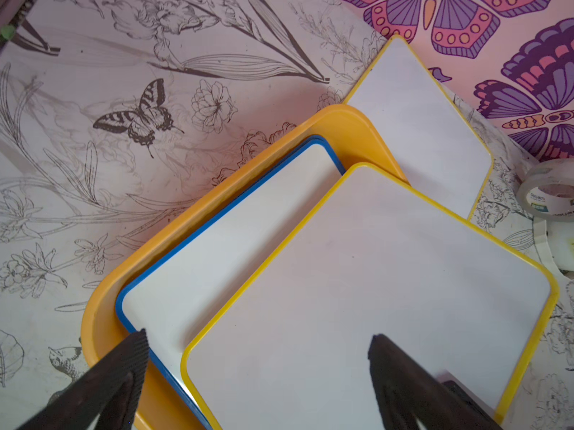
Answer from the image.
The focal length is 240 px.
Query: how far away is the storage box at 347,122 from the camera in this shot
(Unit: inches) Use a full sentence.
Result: The estimated depth of the storage box at 347,122 from the camera is 11.6 inches.
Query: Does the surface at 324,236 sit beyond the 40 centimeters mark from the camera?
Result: no
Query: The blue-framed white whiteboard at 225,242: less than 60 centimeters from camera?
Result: yes
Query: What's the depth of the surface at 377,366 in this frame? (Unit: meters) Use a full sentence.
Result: The estimated depth of the surface at 377,366 from the camera is 0.095 meters.
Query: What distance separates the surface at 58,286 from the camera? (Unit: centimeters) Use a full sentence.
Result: In this image, the depth of the surface at 58,286 is roughly 21.4 centimeters.
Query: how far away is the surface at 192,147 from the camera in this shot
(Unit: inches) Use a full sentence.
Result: The distance from the camera to the surface at 192,147 is 10.9 inches.
